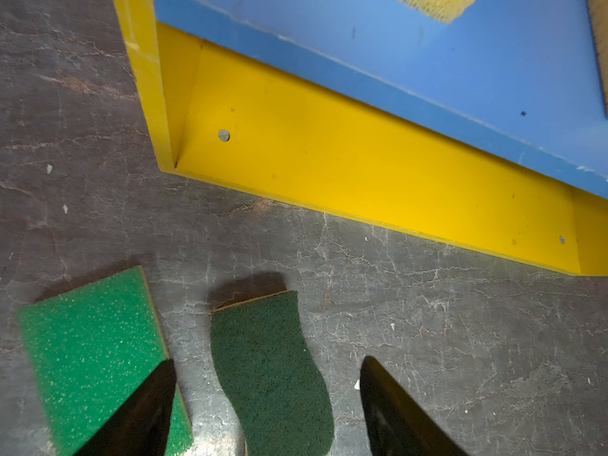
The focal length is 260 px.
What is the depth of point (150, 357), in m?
0.166
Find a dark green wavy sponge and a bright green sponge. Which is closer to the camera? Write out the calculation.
Dark green wavy sponge: at (269, 363), depth ≈ 18.2 cm
Bright green sponge: at (91, 339), depth ≈ 15.8 cm
Comparison: 15.8 < 18.2
Answer: bright green sponge
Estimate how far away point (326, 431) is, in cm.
18.9
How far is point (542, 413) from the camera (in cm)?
28.0
